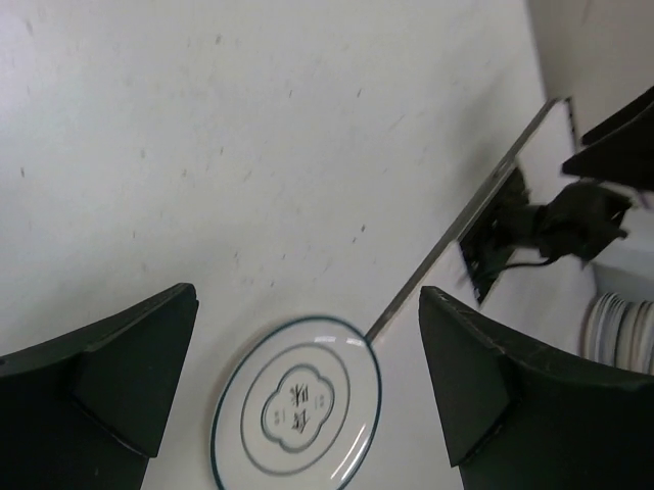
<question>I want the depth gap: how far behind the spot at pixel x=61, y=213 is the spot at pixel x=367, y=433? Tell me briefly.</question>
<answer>19.5 cm behind.</answer>
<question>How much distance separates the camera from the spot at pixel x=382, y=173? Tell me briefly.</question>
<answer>The camera is 41.6 cm from the spot at pixel x=382, y=173.</answer>
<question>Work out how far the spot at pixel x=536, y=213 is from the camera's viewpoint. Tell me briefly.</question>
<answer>I'd estimate 50.9 cm.</answer>
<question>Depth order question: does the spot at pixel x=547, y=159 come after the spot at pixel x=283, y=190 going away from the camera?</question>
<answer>Yep</answer>
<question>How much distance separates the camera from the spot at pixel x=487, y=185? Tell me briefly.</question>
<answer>Looks like 56.0 cm.</answer>
